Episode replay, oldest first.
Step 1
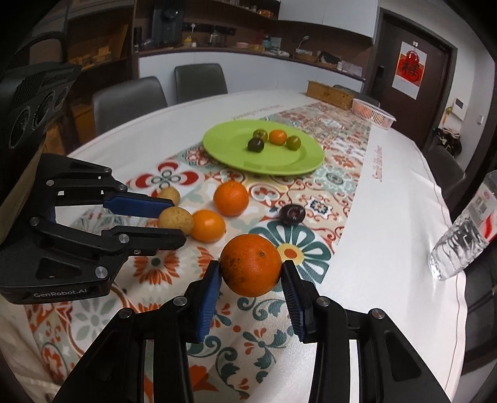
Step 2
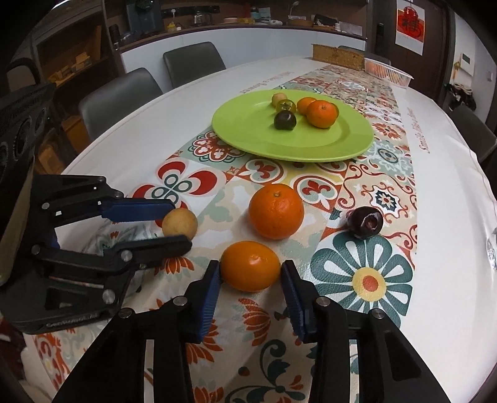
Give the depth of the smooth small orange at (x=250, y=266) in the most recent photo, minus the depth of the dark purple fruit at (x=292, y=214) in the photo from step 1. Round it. -4 in.
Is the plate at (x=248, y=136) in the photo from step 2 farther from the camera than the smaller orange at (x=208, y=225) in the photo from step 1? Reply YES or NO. YES.
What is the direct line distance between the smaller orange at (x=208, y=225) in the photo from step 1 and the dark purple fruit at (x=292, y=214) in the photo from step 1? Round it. 4 in.
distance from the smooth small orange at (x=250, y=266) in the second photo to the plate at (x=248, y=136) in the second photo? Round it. 6 in.
